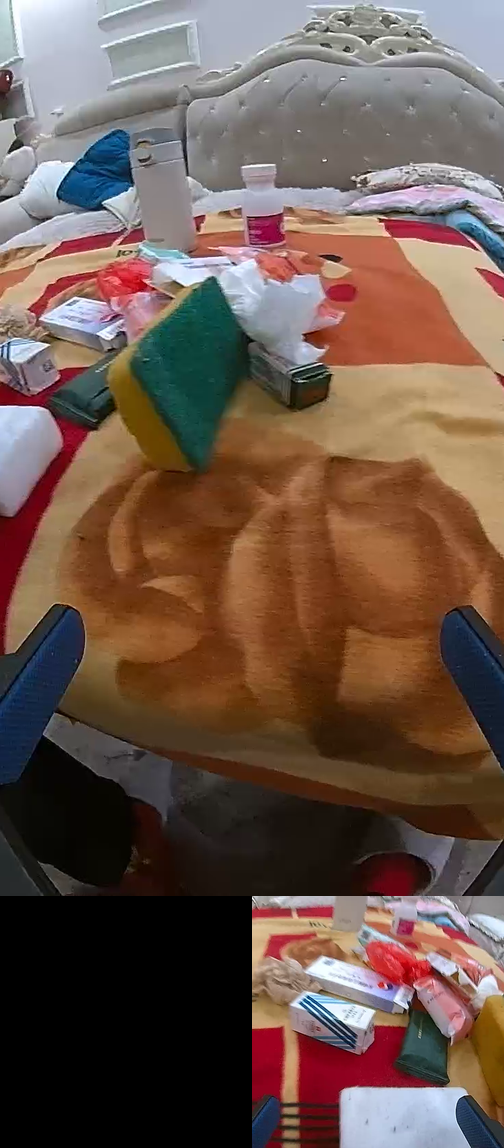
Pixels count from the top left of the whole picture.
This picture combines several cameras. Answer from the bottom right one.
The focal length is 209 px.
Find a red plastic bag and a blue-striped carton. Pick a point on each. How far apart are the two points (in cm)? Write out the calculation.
Red plastic bag: at (391, 960), depth ≈ 21.6 cm
Blue-striped carton: at (330, 1023), depth ≈ 16.7 cm
Difference across the image ≈ 9.3 cm
Depth difference = 21.6 − 16.7 = 4.9 cm
Distance = √(difference across the image² + depth difference²) = √(9.3² + 4.9²) = 10.5 cm
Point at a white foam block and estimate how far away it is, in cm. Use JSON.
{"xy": [401, 1130], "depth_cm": 10.8}
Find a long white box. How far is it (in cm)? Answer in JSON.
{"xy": [355, 982], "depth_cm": 22.3}
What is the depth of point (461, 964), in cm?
23.0
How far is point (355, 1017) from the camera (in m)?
0.17
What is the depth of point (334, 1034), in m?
0.17
